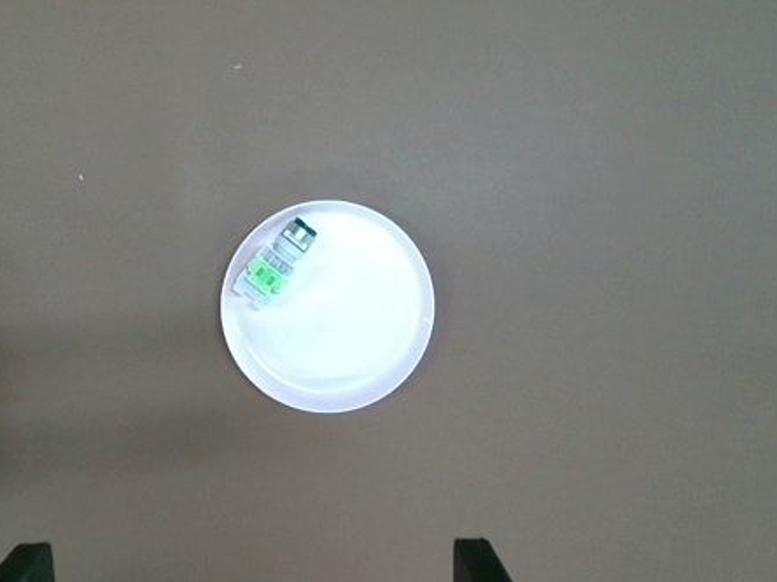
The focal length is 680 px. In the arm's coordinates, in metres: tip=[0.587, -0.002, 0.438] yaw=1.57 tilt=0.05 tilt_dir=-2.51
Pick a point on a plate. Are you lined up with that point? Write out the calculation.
Plate: at (343, 334)
Spot straight below the gripper: (297, 335)
Error right in the image ≈ 0.042 m
Error up in the image ≈ 0.000 m
Image right, in the arm's axes = (cos(yaw), sin(yaw)) = (cos(1.57), sin(1.57)) = (0.001, 1.000)
Image up, in the arm's axes = (-sin(yaw), cos(yaw)) = (-1.000, 0.001)
Move = error right × image right + error up × image up = 0.042 × (0.001, 1.000) + 0.000 × (-1.000, 0.001) = (0.000, 0.042) m
New position = tip + move = (0.587, -0.002) + (0.000, 0.042) = (0.587, 0.040) m
Distance to move = √(0.000² + 0.042²) = 0.042 m
Lined up (within 0.02 m)? 0.042 ≥ 0.02, so no
